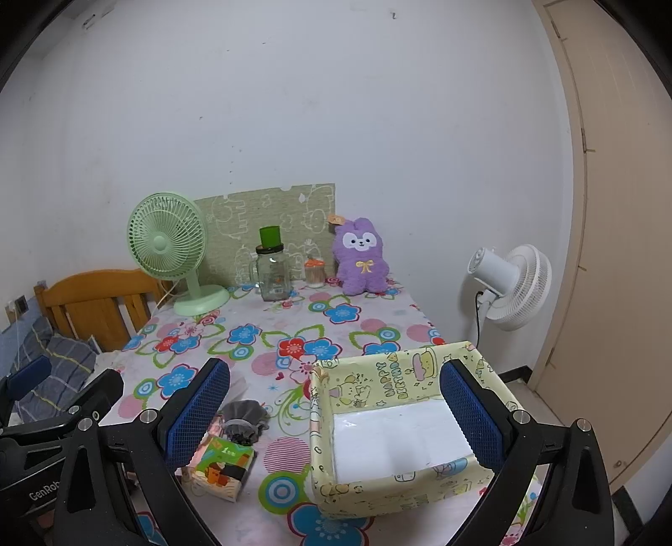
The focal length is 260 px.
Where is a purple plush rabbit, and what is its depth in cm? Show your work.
Position in the image: (358, 245)
Edges: (337, 261), (382, 253)
Span in the image = √((382 - 337)² + (261 - 253)²) = 46 px
Real span ≈ 12.0 cm
Depth = focal length × real span / span in the image = 260 × 12.0 / 46 = 67.8 cm
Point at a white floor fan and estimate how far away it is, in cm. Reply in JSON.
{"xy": [516, 281], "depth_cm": 63.6}
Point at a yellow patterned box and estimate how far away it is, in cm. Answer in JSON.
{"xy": [344, 385], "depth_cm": 28.4}
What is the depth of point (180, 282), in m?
0.754
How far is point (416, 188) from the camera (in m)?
0.716
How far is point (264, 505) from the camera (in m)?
0.192
